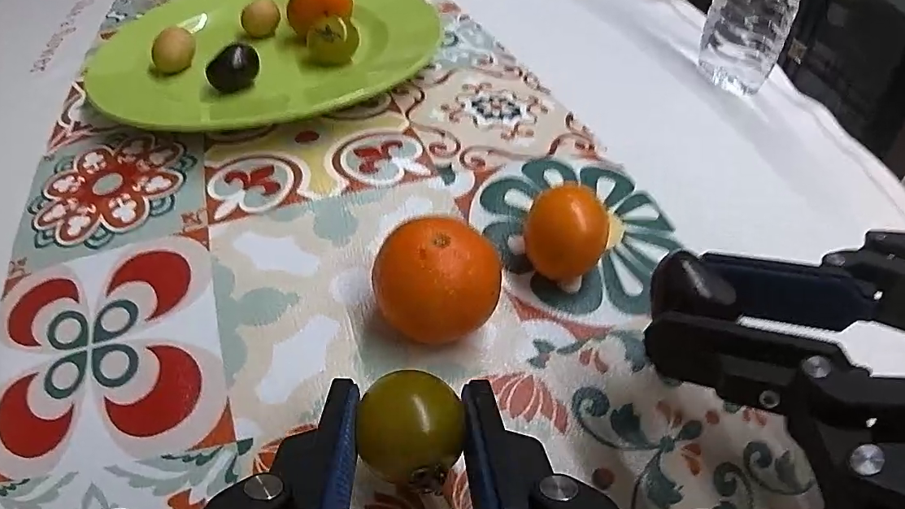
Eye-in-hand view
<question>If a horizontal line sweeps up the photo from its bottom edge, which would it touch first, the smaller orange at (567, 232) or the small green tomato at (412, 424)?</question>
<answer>The small green tomato.</answer>
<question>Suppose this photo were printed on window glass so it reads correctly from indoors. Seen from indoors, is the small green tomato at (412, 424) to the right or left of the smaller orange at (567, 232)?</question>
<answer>Left.</answer>
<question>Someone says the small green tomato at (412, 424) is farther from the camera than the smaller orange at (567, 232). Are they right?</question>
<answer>No.</answer>
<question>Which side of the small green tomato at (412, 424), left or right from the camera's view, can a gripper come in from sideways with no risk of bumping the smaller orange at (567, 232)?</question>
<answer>Left.</answer>
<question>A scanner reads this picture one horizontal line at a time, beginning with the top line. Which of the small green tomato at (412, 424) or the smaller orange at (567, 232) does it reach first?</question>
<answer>The smaller orange.</answer>
